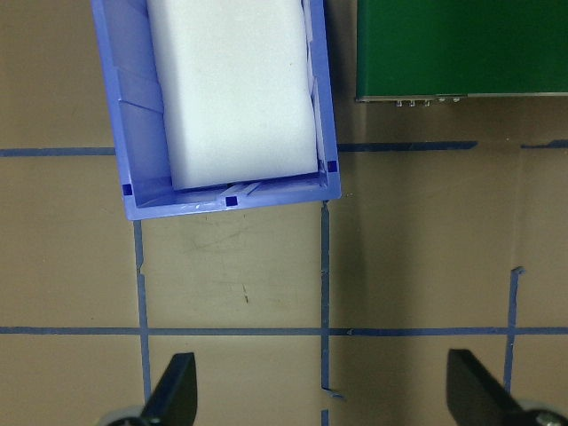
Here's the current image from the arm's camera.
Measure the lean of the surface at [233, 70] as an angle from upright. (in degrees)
87 degrees
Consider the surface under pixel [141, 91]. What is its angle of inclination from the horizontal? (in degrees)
88 degrees
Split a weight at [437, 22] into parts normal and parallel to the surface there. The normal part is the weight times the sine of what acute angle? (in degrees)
88 degrees
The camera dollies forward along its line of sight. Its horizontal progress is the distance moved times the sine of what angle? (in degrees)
9 degrees
